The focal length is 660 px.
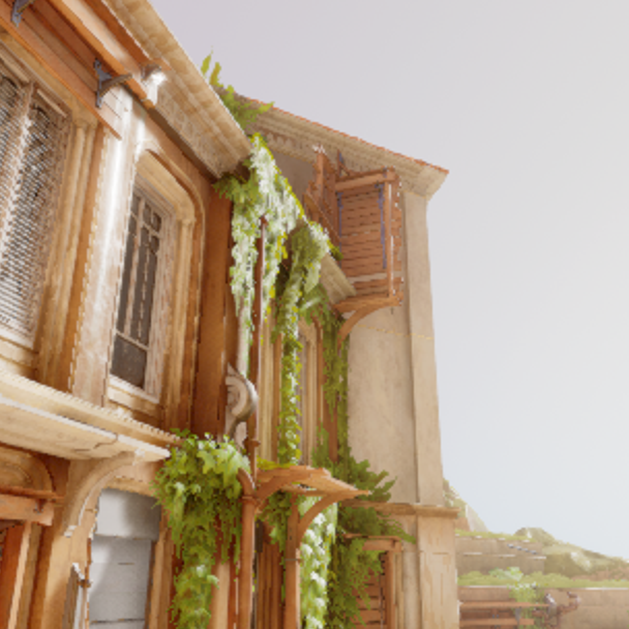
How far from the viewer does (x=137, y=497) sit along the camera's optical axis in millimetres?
7205

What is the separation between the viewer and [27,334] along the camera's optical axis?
20.1ft

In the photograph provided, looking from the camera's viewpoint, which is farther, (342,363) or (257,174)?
(342,363)

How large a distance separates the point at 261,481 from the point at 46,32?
6.27m

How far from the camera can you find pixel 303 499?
10.7 metres

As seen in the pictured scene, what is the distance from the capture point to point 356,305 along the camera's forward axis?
46.8ft

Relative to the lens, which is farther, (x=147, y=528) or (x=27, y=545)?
(x=147, y=528)

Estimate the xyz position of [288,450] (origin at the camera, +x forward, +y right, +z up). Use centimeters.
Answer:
(1095, -45, -227)

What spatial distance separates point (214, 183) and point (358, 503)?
6.98 metres

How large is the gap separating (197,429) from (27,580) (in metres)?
3.06

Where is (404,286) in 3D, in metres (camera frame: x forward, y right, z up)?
(16.02, 2.13, 0.65)

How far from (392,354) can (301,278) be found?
13.6ft

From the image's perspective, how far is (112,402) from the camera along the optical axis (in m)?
7.19

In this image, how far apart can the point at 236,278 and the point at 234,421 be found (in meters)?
1.94

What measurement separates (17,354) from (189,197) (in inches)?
152

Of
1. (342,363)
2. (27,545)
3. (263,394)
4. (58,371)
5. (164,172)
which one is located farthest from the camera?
(342,363)

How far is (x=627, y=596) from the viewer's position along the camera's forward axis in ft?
75.8

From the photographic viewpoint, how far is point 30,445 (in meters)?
5.42

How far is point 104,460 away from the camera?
5879mm

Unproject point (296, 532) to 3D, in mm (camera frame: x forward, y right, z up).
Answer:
(10484, -303, -3492)

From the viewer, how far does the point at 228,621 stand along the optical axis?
26.9 ft

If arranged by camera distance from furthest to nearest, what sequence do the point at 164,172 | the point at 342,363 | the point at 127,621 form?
the point at 342,363 → the point at 164,172 → the point at 127,621

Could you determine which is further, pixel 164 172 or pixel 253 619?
pixel 253 619
